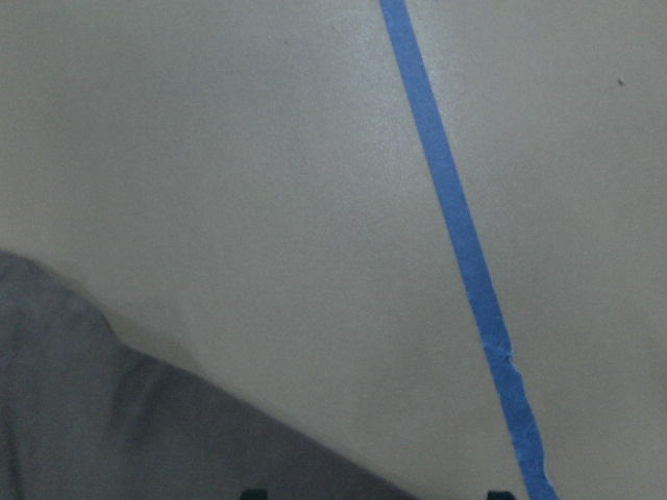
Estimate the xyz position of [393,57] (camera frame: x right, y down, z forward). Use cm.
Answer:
(2.4, -7.9, 20.0)

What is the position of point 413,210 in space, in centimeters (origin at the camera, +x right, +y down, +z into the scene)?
(3.1, -1.5, 18.8)

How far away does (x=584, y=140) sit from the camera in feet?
0.614

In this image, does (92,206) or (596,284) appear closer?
(596,284)

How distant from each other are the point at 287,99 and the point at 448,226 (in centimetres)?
8.4

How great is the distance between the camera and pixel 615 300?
0.176m

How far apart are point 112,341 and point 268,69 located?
0.418 ft

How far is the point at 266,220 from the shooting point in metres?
0.192

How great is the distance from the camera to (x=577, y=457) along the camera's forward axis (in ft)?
0.551

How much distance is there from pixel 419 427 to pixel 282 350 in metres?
0.057

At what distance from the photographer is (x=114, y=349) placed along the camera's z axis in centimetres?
18.8

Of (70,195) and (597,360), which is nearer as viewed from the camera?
(597,360)

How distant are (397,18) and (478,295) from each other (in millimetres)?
120

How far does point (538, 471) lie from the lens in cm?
16.8

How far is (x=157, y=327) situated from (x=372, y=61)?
0.138m

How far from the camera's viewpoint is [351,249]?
7.37 inches

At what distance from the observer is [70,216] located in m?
0.199

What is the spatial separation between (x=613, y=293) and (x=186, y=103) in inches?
7.26

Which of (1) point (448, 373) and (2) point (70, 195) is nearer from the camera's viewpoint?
(1) point (448, 373)

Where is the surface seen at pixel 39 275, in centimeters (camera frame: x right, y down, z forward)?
(-12.0, 1.1, 19.5)

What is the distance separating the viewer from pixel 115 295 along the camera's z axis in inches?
7.55
